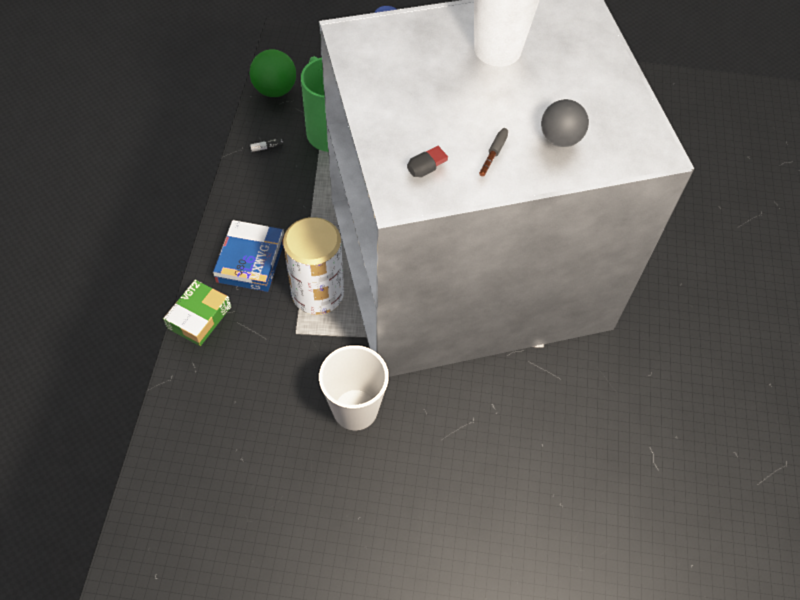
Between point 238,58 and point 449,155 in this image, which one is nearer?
point 449,155

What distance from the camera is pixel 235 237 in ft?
3.589

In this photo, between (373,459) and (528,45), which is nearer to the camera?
(528,45)

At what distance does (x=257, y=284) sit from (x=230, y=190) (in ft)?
0.553

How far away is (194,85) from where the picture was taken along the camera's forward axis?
2194 millimetres

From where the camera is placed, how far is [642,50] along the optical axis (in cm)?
230.4

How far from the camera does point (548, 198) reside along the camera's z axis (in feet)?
2.568

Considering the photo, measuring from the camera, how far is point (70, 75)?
86.66 inches

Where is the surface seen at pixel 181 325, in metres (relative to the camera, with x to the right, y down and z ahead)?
(-0.263, 0.031, 1.025)

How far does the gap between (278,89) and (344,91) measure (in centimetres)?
40.4

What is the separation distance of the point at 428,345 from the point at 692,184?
0.482m

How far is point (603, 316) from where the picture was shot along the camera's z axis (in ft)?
3.366

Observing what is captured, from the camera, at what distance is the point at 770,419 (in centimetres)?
101.0

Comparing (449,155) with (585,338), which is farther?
(585,338)

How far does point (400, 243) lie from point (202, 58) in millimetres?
1655

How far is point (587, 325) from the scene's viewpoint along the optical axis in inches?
40.82

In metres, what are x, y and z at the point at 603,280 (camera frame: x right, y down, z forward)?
(0.226, -0.022, 0.947)

